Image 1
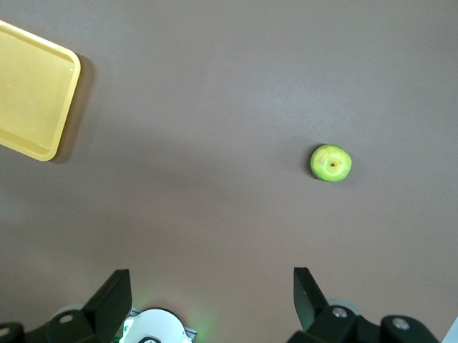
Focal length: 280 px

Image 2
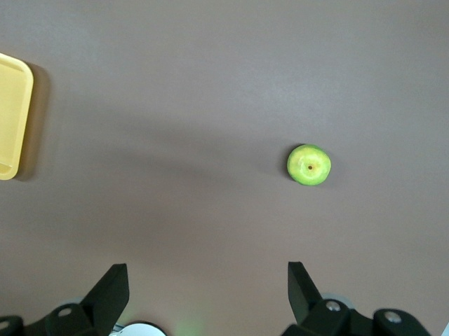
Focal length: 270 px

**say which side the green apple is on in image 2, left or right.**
right

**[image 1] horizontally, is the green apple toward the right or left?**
right

